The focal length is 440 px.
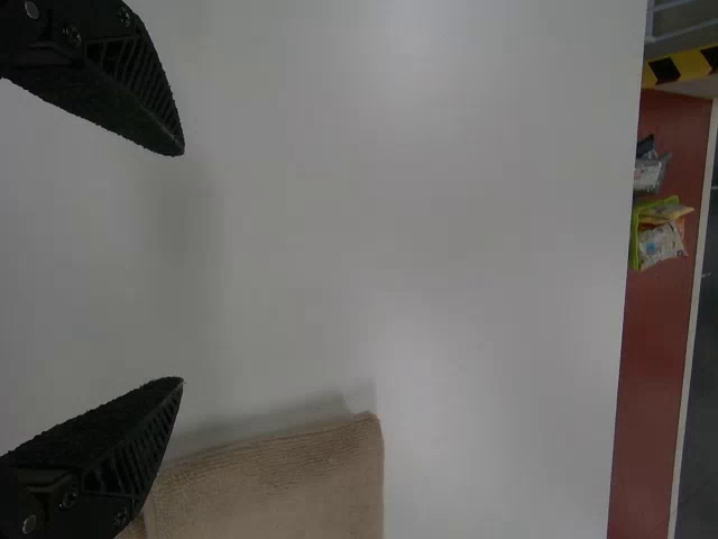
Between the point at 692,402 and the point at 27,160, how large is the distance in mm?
3544

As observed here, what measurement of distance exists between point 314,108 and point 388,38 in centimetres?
7.9

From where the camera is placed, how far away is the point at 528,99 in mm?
389

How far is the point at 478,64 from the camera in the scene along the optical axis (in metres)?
0.35

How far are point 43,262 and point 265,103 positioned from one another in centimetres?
14.8

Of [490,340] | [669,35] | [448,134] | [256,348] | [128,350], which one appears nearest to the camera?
[128,350]

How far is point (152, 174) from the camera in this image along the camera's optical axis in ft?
0.78

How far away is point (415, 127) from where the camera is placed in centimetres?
32.9

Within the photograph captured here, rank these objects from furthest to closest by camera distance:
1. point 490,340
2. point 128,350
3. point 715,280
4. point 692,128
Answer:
point 715,280 > point 692,128 > point 490,340 > point 128,350

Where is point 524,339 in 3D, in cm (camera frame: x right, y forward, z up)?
(16.3, 43.2, -7.3)

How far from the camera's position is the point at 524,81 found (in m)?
0.38

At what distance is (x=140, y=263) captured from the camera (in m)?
0.24

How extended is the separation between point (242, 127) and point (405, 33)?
142 millimetres

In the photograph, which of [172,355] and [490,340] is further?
[490,340]

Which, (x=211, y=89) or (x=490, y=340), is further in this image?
(x=490, y=340)

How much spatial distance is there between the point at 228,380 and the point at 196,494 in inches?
2.62

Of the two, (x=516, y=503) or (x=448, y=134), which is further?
(x=516, y=503)

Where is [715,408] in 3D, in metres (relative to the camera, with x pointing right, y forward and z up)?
(2.447, 2.990, -0.981)

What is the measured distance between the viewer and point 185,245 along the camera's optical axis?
0.25 m

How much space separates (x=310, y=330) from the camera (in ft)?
1.00

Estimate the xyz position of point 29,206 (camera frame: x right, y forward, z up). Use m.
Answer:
(-0.159, 0.210, 0.029)

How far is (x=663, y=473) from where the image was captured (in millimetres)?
2675

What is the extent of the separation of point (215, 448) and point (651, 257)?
193.1 cm
